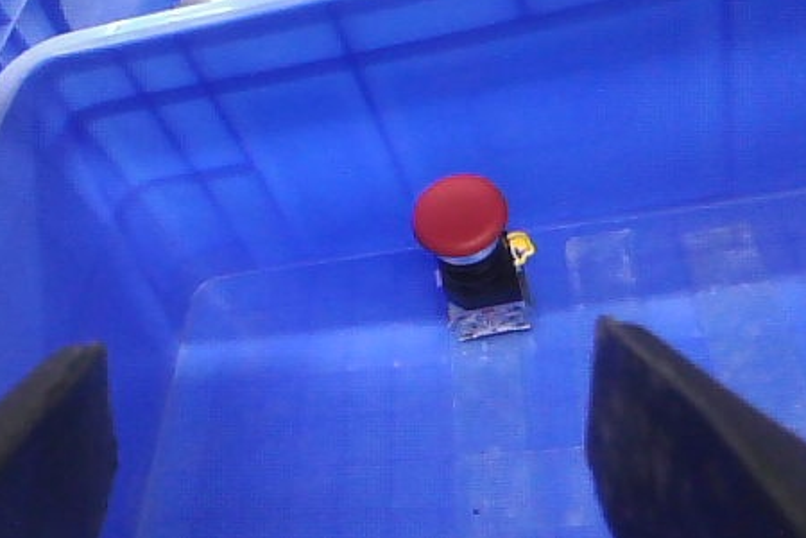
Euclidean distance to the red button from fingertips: 23.8 cm
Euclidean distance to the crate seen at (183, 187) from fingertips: 31.1 cm
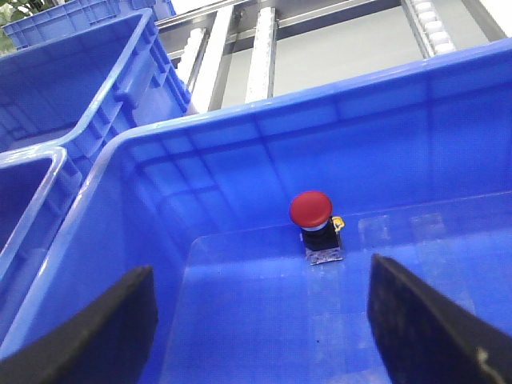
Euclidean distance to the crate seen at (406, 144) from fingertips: 27.5 cm
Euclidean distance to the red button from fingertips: 23.7 cm
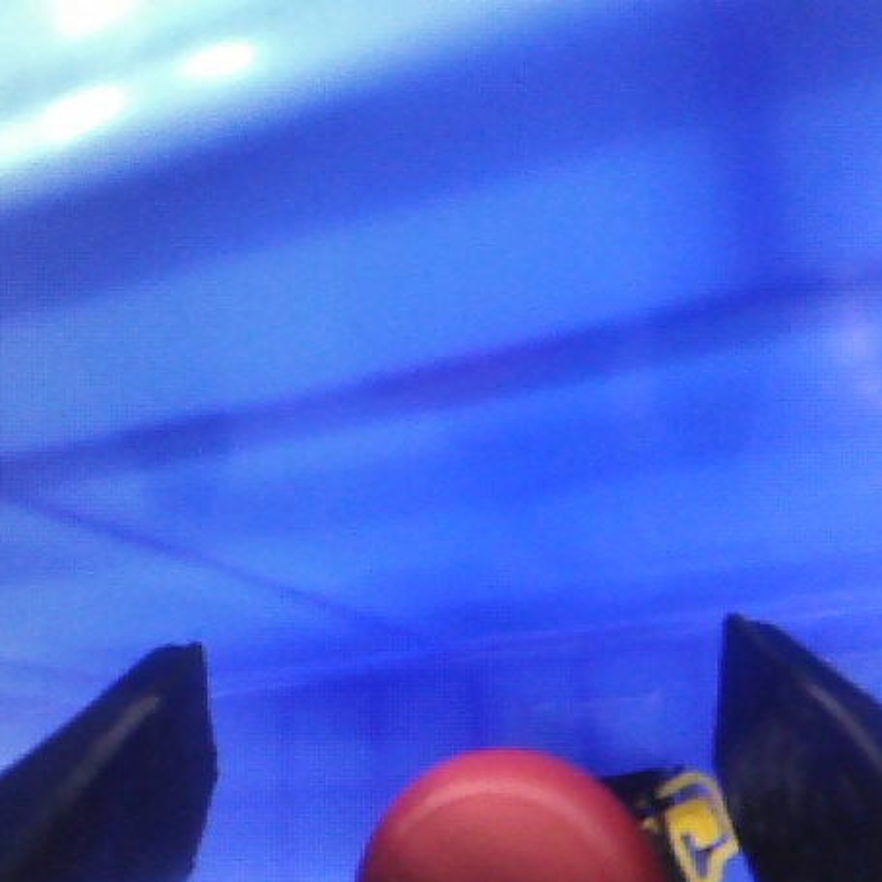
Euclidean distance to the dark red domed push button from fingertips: 1.5 cm
